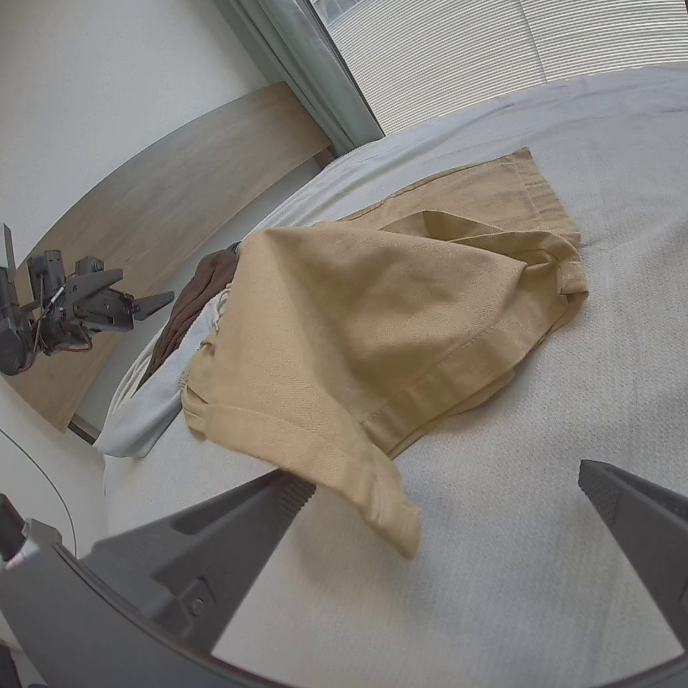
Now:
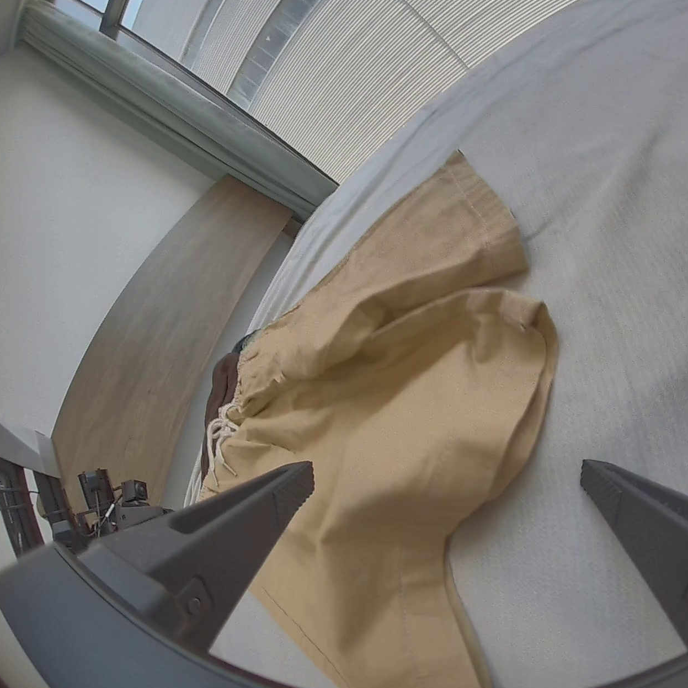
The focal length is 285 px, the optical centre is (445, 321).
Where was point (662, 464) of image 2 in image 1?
[646, 460]
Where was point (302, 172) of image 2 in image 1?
[354, 108]
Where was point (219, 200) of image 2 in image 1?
[266, 103]
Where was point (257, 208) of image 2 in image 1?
[298, 125]
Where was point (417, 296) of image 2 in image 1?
moved
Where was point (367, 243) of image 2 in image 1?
[407, 195]
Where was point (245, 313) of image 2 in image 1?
[248, 220]
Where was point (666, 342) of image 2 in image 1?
[673, 367]
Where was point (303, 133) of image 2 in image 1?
[372, 72]
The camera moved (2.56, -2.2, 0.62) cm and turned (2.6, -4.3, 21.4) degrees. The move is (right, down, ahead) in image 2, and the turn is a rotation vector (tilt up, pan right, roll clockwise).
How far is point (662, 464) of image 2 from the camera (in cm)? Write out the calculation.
Match in image 1: (646, 460)
Lens distortion: too large to triangulate
Depth by eye: about 7.1 cm
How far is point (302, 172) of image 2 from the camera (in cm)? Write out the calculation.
Match in image 1: (354, 108)
Lens distortion: too large to triangulate
Depth by eye: about 109.3 cm
